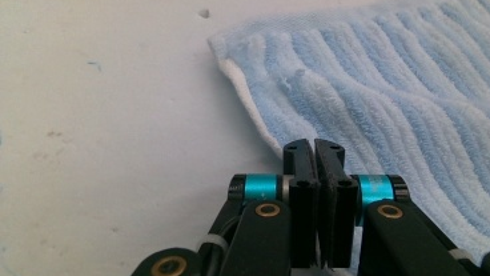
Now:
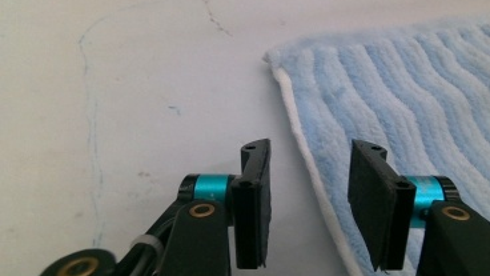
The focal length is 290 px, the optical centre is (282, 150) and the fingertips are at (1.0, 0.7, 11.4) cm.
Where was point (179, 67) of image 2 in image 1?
[102, 22]
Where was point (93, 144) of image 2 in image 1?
out of view
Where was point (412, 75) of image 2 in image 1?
[374, 62]
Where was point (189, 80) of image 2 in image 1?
[114, 37]
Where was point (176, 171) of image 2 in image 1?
[95, 129]
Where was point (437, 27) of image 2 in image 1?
[396, 7]
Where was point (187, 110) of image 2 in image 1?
[109, 65]
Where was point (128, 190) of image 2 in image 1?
[34, 150]
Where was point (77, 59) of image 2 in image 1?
out of view
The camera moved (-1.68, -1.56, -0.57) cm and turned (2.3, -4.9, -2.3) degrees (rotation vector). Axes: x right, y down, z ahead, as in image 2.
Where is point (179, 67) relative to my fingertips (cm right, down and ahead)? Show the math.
Same point in image 1: (102, 22)
Lens distortion: small
With the camera's turn undone = (102, 22) rotated by (-2.3, 4.9, 2.3) degrees = (142, 35)
Shift in x = 142 − 179 = -37 px
Pixels from centre = 142 − 282 = -140 px
Depth = (focal length × move right − pixels from centre × move ahead) / shift = (290 × (-1.68) − (-140) × (-0.57)) / (-37) = (-487.2 − 79.8) / (-37) = -567 / (-37) = 15.3 cm
Right of the camera = (x − centre x) × depth / focal length = (179 − 282) × 15.3 / 290 = -5.4 cm
Down from the camera = (y − centre y) × depth / focal length = (67 − 150) × 15.3 / 290 = -4.4 cm
Offset = (right, down, depth) − fingertips = (-5.4, -4.4, 15.3) − (1.0, 0.7, 11.4) = (-6.4, -5.1, 3.9) cm
Would closing now pinch that exact spot? no
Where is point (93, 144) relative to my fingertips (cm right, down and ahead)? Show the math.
Same point in image 1: out of view, so can't triangulate
Depth by eye ≈ 12.7 cm
Right of the camera = (x − centre x) × depth / focal length = (93 − 282) × 12.7 / 290 = -8.3 cm
Down from the camera = (y − centre y) × depth / focal length = (144 − 150) × 12.7 / 290 = -0.3 cm
Offset = (right, down, depth) − fingertips = (-8.3, -0.3, 12.7) − (1.0, 0.7, 11.4) = (-9.3, -1.0, 1.3) cm
Would closing now pinch that exact spot? no
